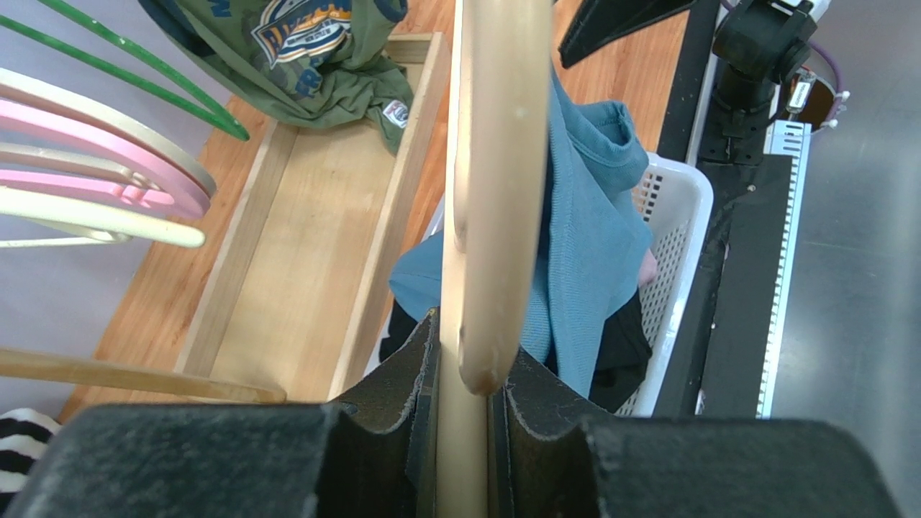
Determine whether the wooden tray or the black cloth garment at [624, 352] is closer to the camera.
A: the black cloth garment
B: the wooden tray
A: the black cloth garment
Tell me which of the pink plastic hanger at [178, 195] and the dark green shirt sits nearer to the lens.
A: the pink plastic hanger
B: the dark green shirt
A: the pink plastic hanger
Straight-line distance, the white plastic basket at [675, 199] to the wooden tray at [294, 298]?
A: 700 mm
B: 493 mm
B: 493 mm
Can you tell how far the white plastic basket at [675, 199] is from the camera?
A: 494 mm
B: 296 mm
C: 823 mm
A: 494 mm
